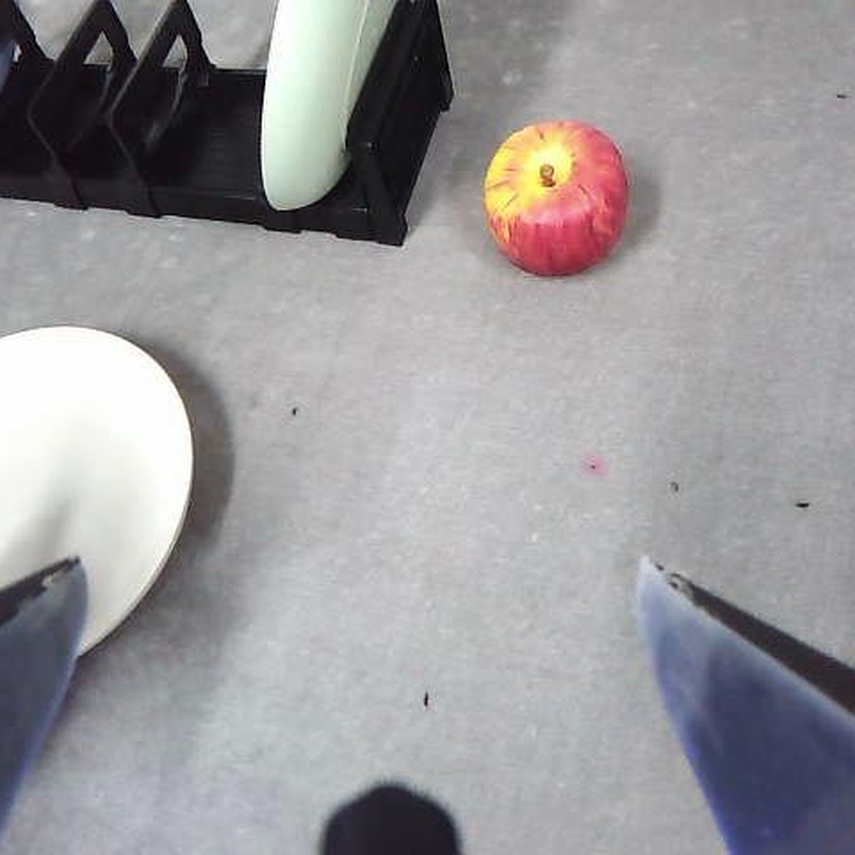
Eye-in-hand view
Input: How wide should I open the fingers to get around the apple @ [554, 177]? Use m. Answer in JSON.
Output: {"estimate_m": 0.067}
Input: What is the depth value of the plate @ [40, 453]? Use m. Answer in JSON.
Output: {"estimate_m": 0.453}
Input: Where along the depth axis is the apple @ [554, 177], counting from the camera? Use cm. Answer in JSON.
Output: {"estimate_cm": 38.7}
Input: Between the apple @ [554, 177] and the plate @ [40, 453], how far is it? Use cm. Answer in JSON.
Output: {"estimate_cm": 31.4}
